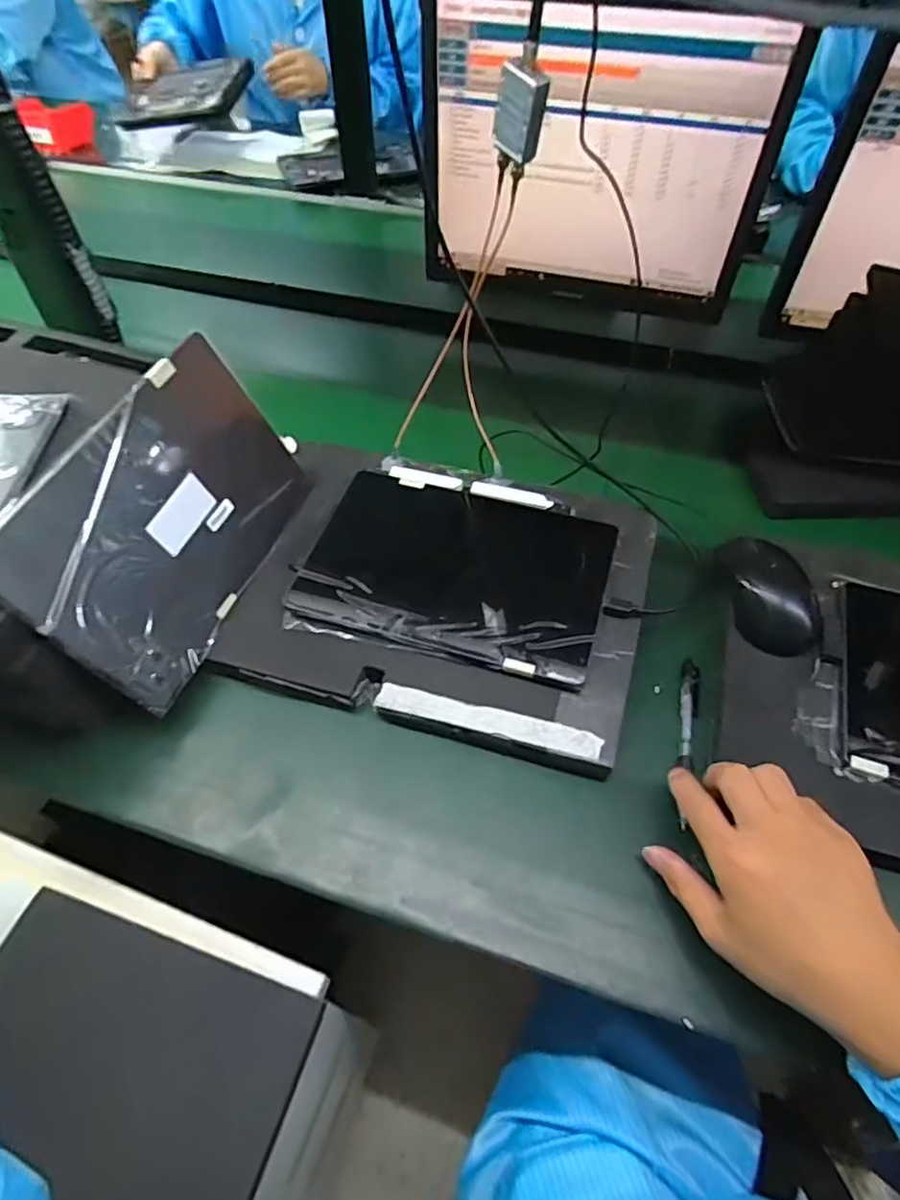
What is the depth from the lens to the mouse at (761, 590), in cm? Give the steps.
Edge pixels: (751, 537), (789, 658)
True span across the line of sight ≈ 10.6 cm
Apparent span = √((789 − 751)² + (658 − 537)²) = 127 px
Focal length ≈ 630 px
Distance = focal length × true span ÷ apparent span = 630 × 10.6 ÷ 127 = 52.6 cm
